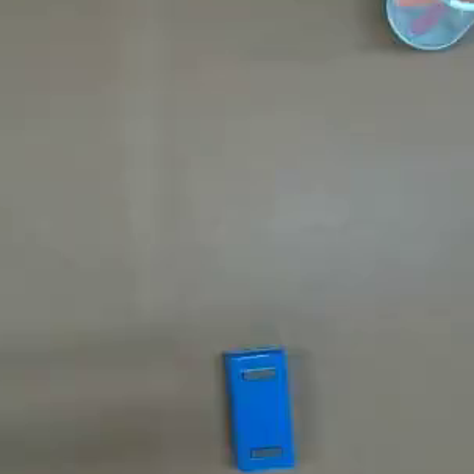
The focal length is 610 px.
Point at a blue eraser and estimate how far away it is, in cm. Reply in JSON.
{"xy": [258, 371], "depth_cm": 54.1}
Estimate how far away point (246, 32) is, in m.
0.561
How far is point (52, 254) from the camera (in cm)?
57.1
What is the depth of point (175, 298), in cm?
57.2
